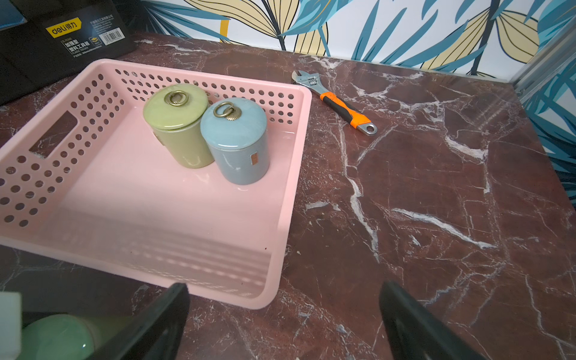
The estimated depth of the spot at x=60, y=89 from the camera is 40.8 cm.
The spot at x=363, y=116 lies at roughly 35.2 cm from the camera.
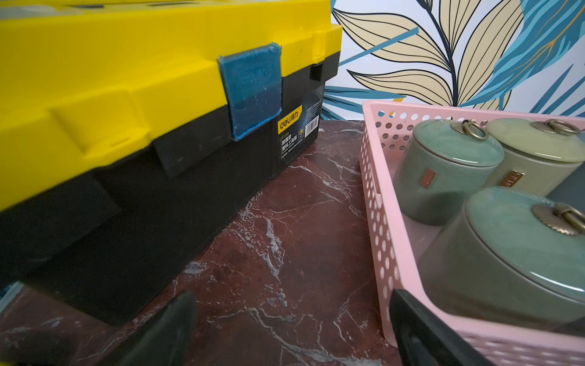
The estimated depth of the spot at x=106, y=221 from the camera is 11.2 cm.
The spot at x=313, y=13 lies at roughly 21.7 cm from the camera.
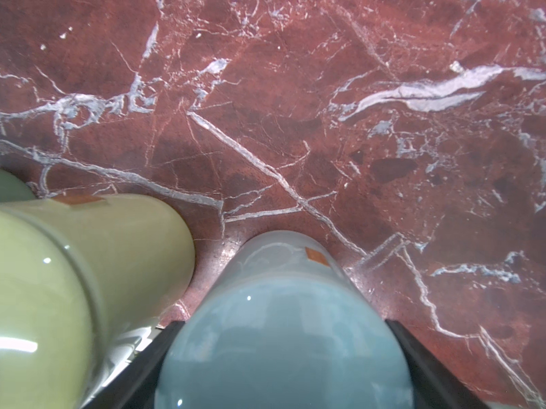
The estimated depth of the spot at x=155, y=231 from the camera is 12.4 cm.
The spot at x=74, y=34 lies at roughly 15.3 cm from the camera.
